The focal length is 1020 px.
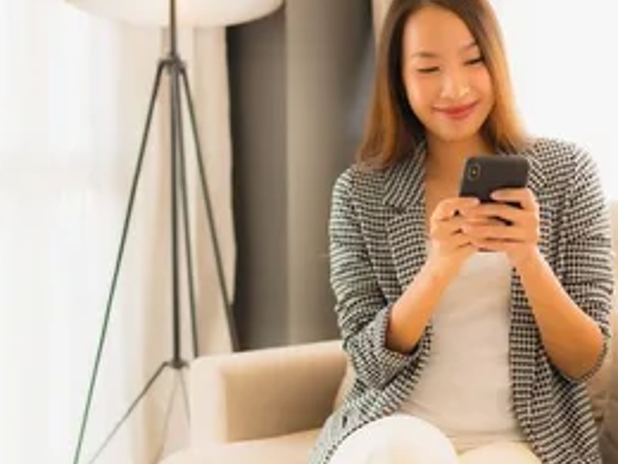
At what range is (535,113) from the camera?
244cm

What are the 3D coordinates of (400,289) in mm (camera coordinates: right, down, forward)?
(141, 89, 1598)

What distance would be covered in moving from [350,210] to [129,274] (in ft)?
3.81

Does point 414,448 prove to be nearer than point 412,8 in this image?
Yes

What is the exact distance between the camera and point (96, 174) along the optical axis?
2.62 m

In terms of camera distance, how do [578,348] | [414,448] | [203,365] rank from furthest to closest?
[203,365]
[578,348]
[414,448]

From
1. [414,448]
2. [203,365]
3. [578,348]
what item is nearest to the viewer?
[414,448]

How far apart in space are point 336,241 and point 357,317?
14 cm

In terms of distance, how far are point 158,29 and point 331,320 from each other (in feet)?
3.00

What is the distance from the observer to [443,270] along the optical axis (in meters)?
1.42

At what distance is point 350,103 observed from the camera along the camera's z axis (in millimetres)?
2874

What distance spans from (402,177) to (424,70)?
17cm

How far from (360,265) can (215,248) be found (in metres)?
1.17

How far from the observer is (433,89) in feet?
5.28

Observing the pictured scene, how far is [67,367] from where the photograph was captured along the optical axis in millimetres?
2551

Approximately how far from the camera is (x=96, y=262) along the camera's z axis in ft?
8.59

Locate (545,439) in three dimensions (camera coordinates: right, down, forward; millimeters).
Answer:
(330, 290, 1445)

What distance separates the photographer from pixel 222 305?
2861 mm

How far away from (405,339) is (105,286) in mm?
1330

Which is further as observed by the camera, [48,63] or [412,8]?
[48,63]

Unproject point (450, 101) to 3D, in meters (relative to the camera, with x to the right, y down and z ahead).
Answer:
(0.22, -0.20, 1.60)

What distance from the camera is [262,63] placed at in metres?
2.83
